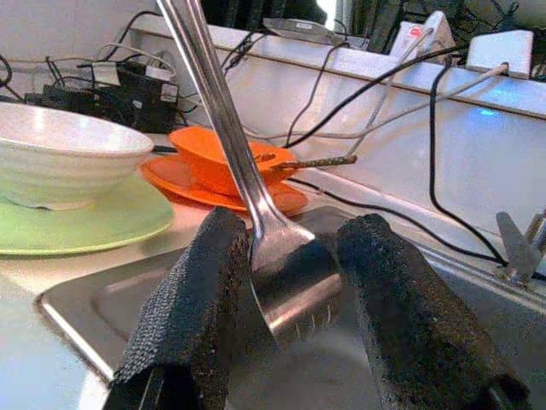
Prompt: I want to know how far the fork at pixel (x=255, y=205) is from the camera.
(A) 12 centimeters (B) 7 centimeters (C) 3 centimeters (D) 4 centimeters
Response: A

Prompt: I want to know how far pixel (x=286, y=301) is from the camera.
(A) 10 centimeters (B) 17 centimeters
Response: A

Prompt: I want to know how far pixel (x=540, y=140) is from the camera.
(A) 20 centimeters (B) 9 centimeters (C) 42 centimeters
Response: C

